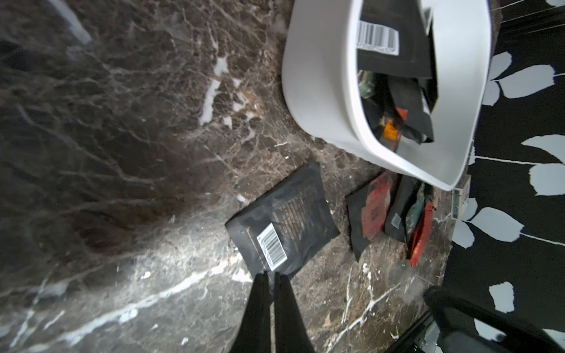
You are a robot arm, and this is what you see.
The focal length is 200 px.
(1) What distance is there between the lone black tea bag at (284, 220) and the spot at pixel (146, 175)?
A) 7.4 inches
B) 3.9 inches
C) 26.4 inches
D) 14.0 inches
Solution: B
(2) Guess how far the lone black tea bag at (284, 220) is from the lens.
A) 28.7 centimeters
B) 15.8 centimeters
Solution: B
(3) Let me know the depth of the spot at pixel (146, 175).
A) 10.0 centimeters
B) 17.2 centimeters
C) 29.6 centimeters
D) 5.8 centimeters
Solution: A
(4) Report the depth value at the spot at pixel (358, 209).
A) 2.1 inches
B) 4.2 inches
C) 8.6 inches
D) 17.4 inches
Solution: C
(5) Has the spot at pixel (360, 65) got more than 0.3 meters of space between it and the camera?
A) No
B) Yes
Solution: A
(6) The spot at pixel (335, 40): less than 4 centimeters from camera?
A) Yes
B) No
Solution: B
